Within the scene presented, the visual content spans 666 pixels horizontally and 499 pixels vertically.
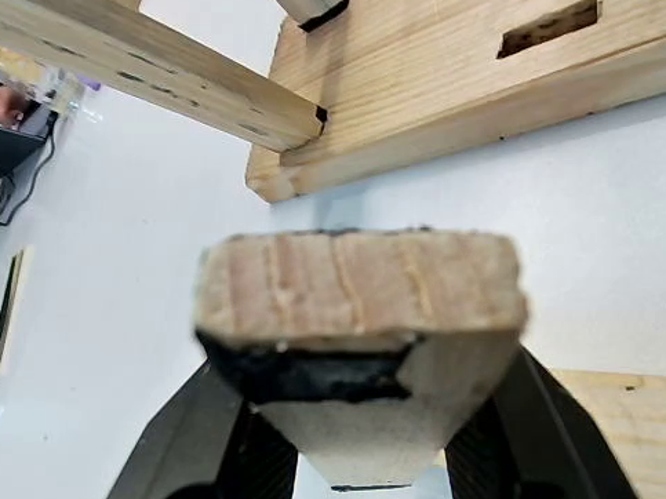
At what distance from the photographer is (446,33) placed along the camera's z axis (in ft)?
0.668

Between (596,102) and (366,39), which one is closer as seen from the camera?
(596,102)

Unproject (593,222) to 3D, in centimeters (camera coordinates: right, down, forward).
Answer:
(9.6, -1.0, 15.0)

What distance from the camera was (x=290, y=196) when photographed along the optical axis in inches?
10.74

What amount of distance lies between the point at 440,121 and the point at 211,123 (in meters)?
0.114

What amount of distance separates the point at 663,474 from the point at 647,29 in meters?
0.141

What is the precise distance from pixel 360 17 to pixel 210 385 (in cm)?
24.7

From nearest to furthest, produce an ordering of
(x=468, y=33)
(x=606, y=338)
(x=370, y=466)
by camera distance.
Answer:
(x=370, y=466)
(x=606, y=338)
(x=468, y=33)

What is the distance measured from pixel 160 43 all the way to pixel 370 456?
0.601ft

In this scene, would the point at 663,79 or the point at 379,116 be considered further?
the point at 379,116

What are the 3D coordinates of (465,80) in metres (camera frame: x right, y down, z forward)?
(0.058, -0.074, 0.185)

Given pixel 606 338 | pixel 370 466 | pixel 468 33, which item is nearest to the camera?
pixel 370 466

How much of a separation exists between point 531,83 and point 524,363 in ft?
0.437

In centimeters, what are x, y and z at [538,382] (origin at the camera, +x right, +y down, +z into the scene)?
(3.4, 2.2, 6.7)

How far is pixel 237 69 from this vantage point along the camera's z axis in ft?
0.683

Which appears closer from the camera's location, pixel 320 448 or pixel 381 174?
pixel 320 448

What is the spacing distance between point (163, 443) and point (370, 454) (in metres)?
0.036

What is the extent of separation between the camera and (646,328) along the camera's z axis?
125 mm

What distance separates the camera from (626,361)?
125 millimetres

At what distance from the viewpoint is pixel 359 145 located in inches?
8.52

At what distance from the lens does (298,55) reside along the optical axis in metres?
0.283

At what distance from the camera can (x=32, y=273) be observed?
616 mm

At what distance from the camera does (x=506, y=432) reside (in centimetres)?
5.9
